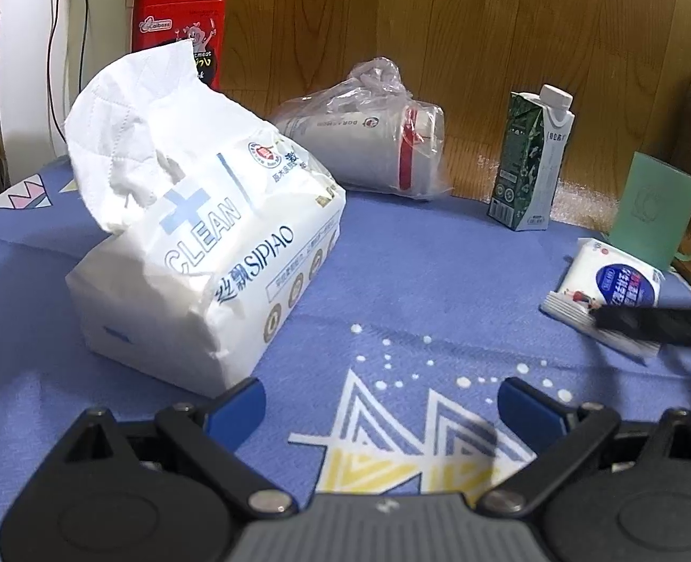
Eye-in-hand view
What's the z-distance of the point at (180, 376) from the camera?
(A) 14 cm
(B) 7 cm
A
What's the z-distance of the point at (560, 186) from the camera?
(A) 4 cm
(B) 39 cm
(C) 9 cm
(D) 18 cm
B
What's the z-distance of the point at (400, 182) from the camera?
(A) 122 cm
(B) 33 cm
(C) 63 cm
B
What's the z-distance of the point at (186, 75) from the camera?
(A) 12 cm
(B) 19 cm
B
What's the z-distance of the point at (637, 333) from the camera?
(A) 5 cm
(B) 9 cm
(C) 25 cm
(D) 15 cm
D
